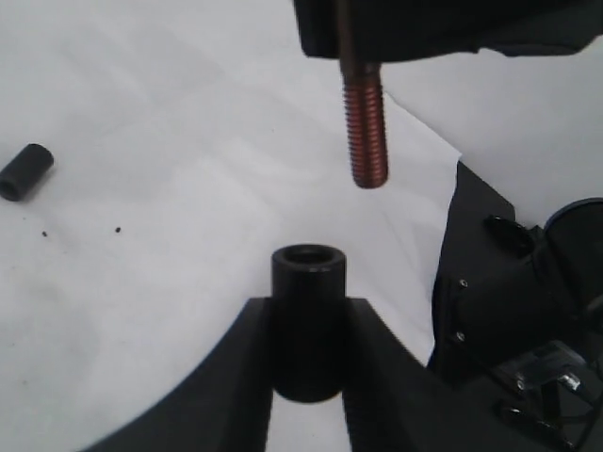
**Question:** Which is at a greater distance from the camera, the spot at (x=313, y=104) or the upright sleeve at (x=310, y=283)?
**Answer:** the spot at (x=313, y=104)

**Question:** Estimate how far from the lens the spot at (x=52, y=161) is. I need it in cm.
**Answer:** 28.4 cm

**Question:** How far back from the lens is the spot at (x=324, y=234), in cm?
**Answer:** 39.2 cm

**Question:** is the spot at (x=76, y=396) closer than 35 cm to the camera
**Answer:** yep

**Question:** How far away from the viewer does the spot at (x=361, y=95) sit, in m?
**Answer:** 0.095 m

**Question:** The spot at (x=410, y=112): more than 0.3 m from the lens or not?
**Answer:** yep

